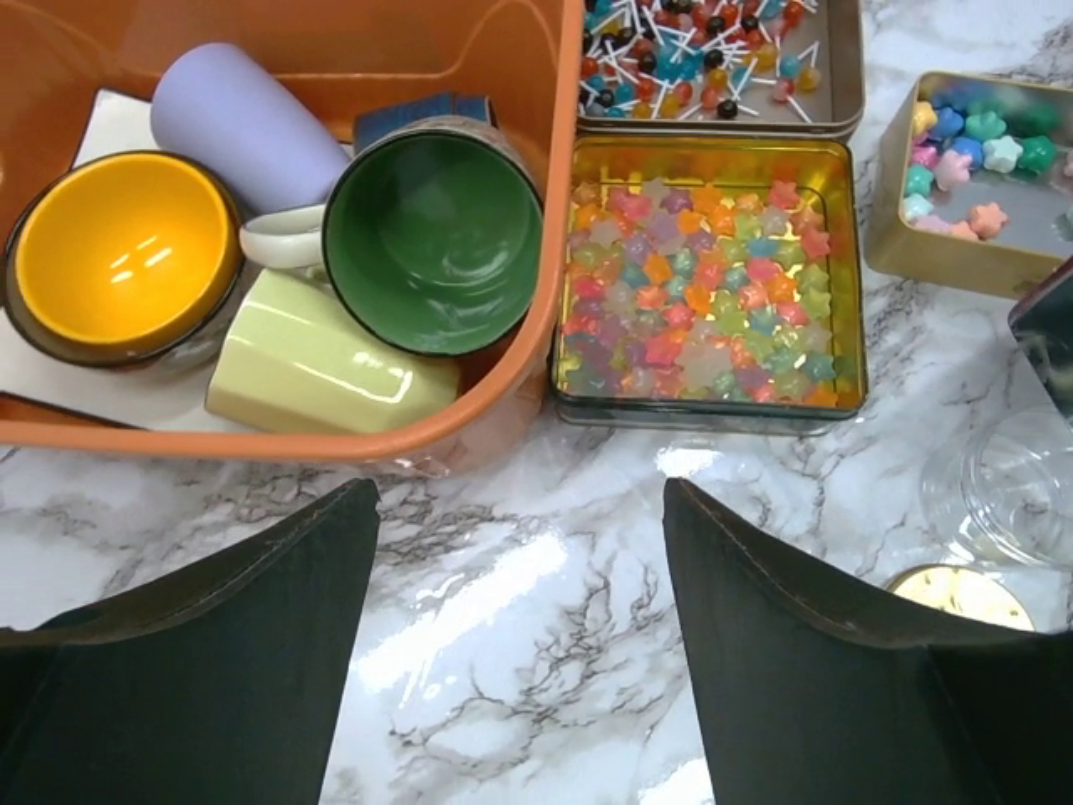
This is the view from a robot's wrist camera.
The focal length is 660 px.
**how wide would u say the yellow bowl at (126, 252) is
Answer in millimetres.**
111 mm

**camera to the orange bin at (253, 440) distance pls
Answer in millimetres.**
238 mm

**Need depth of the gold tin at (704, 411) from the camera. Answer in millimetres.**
356 mm

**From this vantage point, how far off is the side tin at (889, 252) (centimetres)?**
39.9 cm

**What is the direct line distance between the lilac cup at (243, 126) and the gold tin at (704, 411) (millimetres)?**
299 mm

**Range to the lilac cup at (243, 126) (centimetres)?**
36.2 cm

